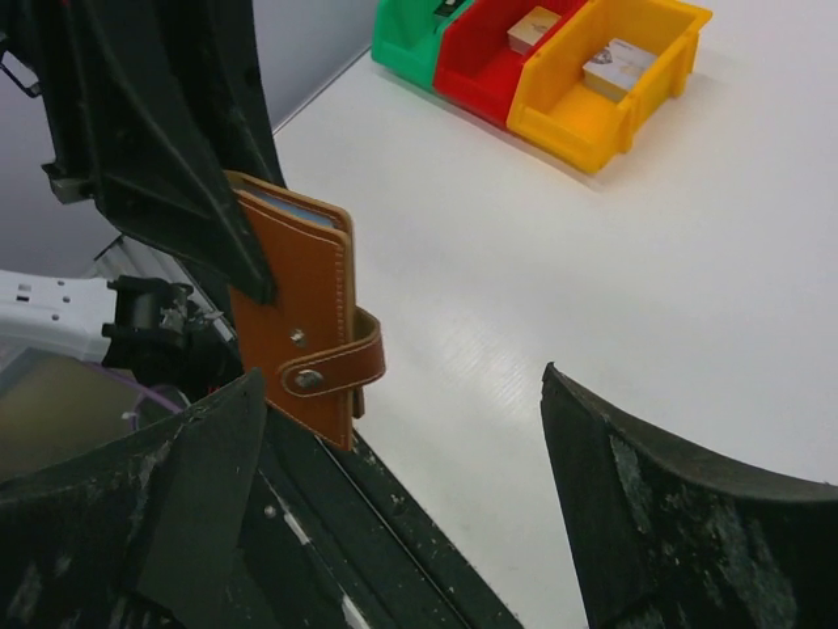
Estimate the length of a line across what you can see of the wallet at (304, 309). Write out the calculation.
Real span ≈ 10.5 cm
Edges: (289, 191), (322, 438)
Apparent span = sqrt((322 - 289)^2 + (438 - 191)^2) = 249 px
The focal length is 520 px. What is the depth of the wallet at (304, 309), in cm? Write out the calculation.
Distance from the camera = focal length * real span / apparent span = 520 * 10.5 / 249 = 21.9 cm
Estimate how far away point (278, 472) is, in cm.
51.0
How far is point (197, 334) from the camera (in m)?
0.549
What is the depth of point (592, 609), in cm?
10.6
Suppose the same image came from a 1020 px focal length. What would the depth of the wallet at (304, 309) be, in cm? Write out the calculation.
Distance from the camera = focal length * real span / apparent span = 1020 * 10.5 / 249 = 43.0 cm
